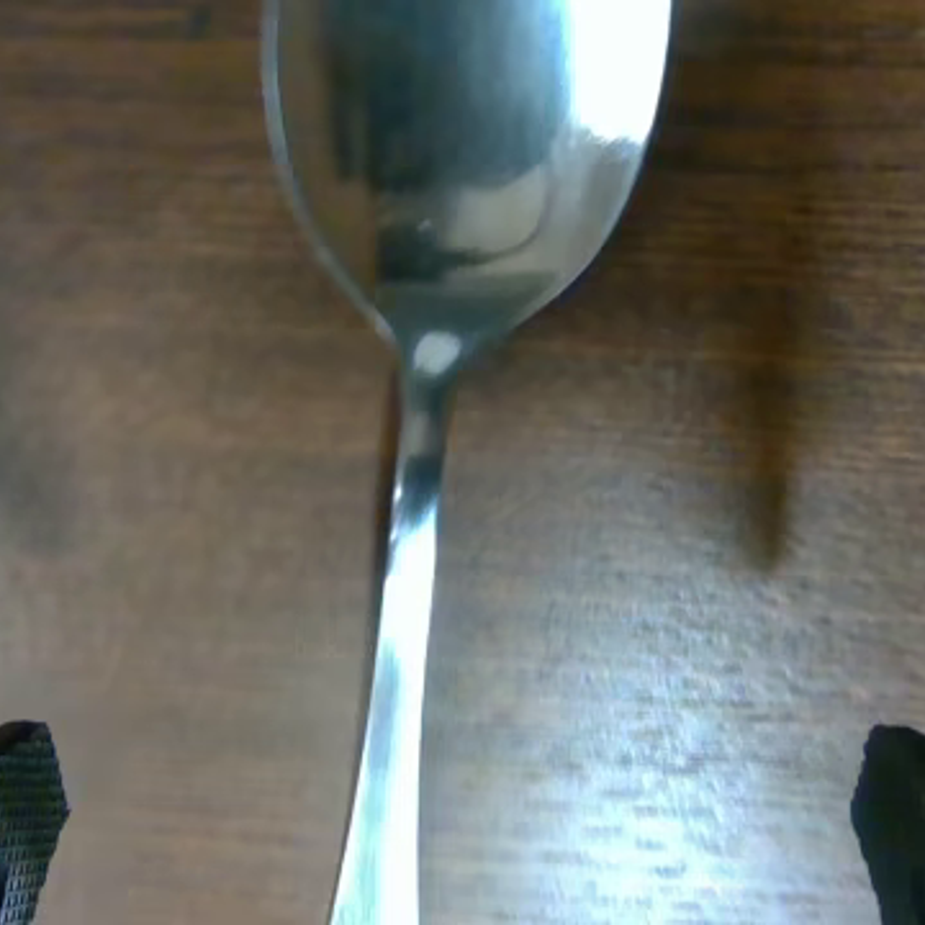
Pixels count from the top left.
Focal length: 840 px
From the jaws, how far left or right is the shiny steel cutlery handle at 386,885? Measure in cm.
1.0 centimetres left to line up with the shiny steel cutlery handle at 386,885.
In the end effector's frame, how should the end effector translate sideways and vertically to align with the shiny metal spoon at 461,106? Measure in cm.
The in-plane displacement from the gripper axis to the shiny metal spoon at 461,106 amounts to 0.1 centimetres right and 6.8 centimetres up.
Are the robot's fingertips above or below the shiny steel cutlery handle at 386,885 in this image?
In the image, the robot's fingertips are above the shiny steel cutlery handle at 386,885.
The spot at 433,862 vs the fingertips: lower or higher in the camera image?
In the camera image, the spot at 433,862 appears lower than the fingertips.
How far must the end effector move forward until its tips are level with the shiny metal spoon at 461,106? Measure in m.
About 0.027 metres.
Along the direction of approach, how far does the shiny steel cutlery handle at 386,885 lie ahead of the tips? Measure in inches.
Approximately 0.8 inches.
